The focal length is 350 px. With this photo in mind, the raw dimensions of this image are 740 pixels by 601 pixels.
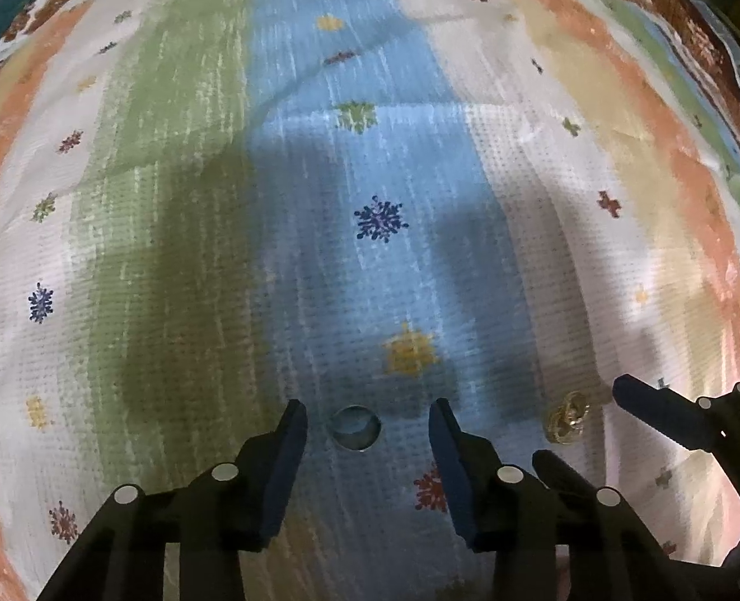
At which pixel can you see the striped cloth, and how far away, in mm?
(192, 153), 147 mm

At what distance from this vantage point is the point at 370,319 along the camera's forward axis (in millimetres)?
137

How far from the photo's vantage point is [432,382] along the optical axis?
133 mm

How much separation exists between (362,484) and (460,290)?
3.51 inches

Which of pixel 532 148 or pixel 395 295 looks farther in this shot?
pixel 532 148

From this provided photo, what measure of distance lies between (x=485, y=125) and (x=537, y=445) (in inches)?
6.46

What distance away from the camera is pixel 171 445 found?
0.370 ft

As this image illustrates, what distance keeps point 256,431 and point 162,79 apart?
219mm

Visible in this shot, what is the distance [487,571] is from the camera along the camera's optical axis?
0.114 meters

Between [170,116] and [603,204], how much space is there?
0.833 ft

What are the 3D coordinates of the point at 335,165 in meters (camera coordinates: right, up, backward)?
(-0.016, 0.063, -0.151)

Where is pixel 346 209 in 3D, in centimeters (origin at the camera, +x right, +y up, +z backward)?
(-1.0, 4.0, -14.7)

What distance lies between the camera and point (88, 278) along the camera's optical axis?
0.413ft

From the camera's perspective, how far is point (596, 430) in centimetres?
13.3

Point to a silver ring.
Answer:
(355, 429)

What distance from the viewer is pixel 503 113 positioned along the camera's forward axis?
0.551ft

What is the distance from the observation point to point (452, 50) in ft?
0.587
